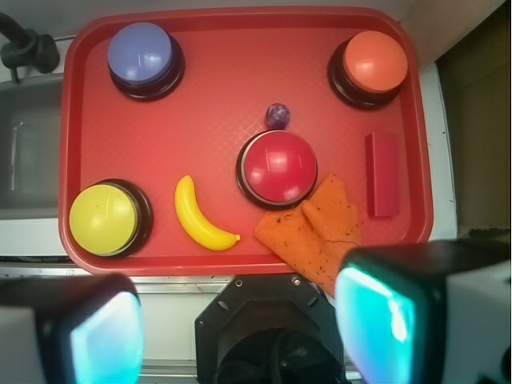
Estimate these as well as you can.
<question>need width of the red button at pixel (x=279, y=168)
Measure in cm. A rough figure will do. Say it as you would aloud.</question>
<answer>eight centimetres</answer>
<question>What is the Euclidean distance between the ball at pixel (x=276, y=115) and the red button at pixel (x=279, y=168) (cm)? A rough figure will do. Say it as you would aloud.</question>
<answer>six centimetres</answer>
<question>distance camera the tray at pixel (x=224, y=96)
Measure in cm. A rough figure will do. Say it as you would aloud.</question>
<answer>thirty centimetres</answer>
